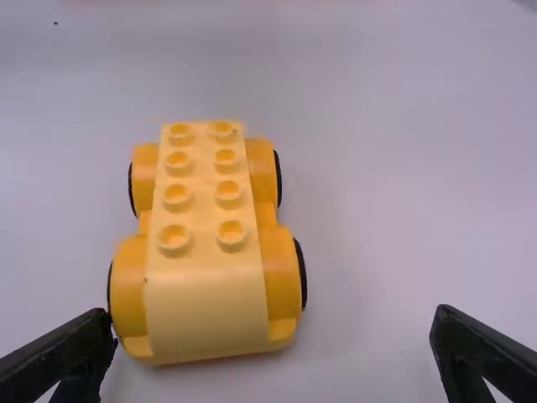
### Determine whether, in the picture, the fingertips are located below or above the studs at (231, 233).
below

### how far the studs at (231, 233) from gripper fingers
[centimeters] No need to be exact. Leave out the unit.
3

